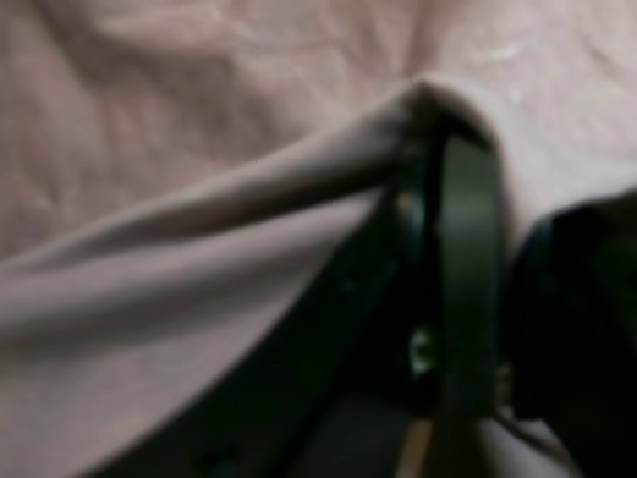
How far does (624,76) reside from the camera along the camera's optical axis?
0.409 ft

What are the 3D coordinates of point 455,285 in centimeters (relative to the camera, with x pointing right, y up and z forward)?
(1.9, -0.6, 9.1)

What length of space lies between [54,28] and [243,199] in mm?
82

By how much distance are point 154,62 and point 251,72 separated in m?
0.026

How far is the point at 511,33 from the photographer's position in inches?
5.39

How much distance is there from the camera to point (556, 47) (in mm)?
132

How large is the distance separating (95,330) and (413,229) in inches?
3.42

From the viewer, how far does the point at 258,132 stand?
0.164 meters

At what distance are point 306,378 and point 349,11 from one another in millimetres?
117

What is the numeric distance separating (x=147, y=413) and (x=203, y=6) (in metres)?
0.096

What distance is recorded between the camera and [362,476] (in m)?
0.080

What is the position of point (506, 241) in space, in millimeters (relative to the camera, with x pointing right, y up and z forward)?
(26, 0, 91)

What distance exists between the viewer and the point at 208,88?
17.1cm

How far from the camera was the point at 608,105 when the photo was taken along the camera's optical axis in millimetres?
124

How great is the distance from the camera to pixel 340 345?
0.075m

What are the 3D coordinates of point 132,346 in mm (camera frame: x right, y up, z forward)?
(-37, -22, 155)

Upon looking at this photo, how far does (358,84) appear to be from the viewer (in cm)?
16.0

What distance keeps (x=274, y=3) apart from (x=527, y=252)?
106 mm
